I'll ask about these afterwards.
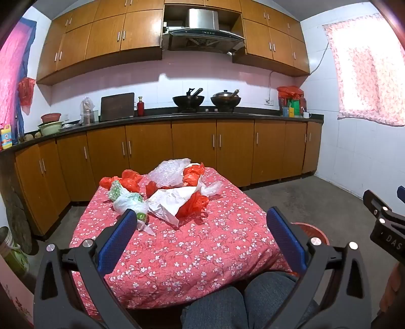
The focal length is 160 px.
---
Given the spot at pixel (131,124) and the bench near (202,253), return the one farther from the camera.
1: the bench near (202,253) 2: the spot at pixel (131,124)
2
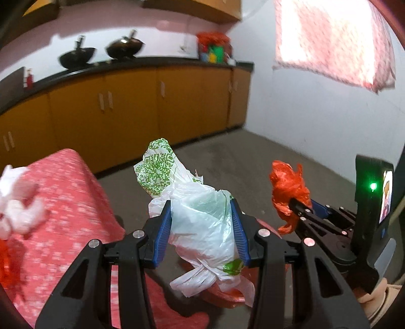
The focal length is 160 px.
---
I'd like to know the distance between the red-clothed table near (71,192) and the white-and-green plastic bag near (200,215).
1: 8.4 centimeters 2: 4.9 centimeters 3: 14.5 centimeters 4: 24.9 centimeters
4
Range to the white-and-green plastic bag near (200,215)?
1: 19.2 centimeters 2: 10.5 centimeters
2
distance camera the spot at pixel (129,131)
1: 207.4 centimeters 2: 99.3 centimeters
2
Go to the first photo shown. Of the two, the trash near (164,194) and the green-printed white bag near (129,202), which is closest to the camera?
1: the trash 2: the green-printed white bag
2
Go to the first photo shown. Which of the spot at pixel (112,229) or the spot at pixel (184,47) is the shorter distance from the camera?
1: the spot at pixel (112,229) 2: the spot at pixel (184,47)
1
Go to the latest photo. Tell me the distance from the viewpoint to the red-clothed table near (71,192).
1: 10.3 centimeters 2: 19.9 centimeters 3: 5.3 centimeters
2
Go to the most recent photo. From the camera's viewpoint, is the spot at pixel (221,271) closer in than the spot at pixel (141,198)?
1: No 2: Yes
2
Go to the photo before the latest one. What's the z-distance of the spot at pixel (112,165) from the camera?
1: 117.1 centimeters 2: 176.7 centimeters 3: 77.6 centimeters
1
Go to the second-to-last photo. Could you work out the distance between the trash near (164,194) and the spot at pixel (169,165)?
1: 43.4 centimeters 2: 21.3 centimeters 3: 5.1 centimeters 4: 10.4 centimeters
4
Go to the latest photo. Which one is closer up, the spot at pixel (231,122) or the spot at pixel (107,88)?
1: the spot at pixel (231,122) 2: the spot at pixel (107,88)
2
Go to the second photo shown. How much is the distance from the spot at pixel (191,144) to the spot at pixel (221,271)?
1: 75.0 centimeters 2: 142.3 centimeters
2
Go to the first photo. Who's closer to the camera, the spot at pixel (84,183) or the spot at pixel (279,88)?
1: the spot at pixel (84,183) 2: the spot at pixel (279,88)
1
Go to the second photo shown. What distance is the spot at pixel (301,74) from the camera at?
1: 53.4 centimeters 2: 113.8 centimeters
2
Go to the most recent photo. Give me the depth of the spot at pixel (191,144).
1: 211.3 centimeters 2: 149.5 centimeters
2
